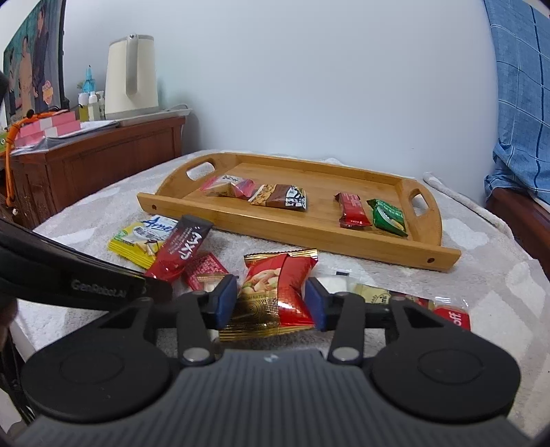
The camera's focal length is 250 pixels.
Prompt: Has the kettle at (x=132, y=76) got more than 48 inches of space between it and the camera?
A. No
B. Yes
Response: A

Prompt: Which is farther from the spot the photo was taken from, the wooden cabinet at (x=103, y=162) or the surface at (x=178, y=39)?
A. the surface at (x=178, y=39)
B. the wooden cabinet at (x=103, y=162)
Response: A

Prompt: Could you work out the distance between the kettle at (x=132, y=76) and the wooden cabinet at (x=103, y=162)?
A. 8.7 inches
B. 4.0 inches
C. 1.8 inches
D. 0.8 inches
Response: A

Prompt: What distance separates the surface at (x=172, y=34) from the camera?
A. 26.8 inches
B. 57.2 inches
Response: A

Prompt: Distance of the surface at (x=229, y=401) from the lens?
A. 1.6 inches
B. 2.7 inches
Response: A

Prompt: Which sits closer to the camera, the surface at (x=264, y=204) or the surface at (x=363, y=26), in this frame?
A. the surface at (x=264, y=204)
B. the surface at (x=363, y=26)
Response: A

